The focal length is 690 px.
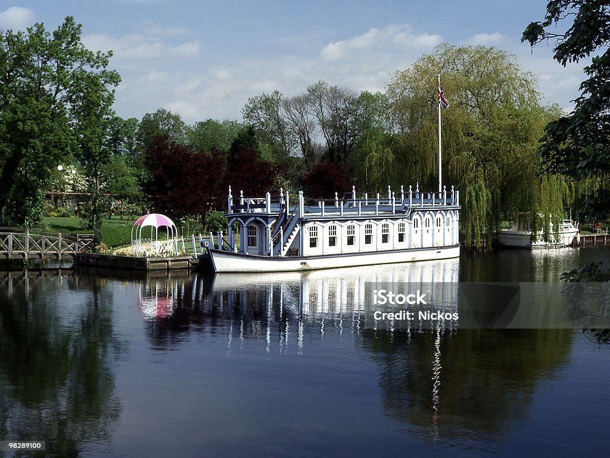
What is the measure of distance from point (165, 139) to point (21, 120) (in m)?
11.1

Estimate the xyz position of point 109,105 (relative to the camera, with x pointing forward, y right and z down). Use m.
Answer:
(52.31, -14.90, -9.41)

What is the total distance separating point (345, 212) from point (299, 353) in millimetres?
24184

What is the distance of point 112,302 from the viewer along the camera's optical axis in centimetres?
3020

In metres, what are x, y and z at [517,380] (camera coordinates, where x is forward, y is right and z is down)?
(17.42, 5.40, 3.85)

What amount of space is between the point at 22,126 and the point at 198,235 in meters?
15.7

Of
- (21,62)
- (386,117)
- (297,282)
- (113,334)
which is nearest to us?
(113,334)

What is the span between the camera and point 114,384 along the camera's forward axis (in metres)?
17.1

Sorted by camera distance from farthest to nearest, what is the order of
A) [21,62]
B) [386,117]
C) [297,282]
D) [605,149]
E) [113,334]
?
[386,117], [21,62], [297,282], [113,334], [605,149]

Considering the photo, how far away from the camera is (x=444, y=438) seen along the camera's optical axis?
13508mm

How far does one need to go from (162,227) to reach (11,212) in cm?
1357

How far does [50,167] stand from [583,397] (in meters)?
43.2

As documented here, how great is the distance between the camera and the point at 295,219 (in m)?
40.7

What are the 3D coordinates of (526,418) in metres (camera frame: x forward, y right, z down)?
(14.65, 4.72, 4.03)

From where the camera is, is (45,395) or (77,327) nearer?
(45,395)

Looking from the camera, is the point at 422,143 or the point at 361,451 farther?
the point at 422,143

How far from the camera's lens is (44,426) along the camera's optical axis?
14141 mm

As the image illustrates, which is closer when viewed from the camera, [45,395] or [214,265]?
[45,395]

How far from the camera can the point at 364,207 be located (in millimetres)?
45625

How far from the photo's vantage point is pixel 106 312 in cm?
2750

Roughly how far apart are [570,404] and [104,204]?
44.0m

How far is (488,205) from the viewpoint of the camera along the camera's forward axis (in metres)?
51.6

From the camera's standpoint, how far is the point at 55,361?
19484 millimetres
